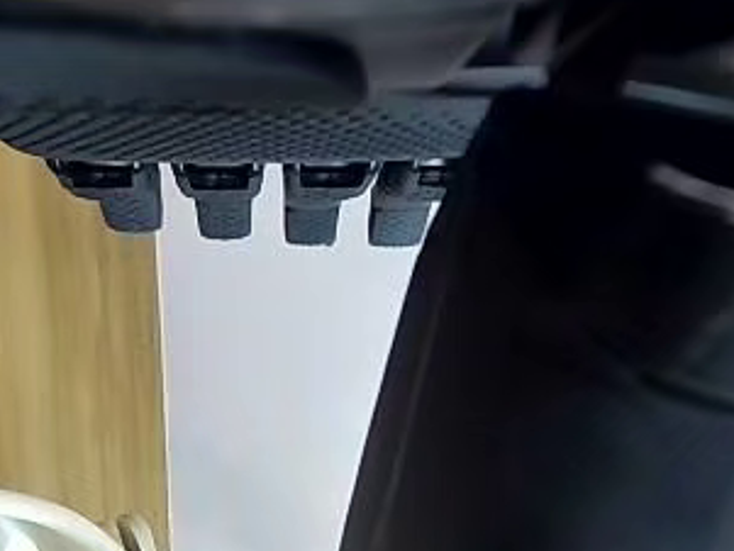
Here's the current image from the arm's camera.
1. Answer this for the image: point <45, 230> closer to the camera than point <225, 62>?
no
2. Point <269, 93> and point <713, 305>: distance (centimeters)?
3.6
3. distance camera point <193, 108>
Give it in centimeters.
6.6
4. Estimate how far from the lens point <367, 481> is. Give it in centimeters.
6.7
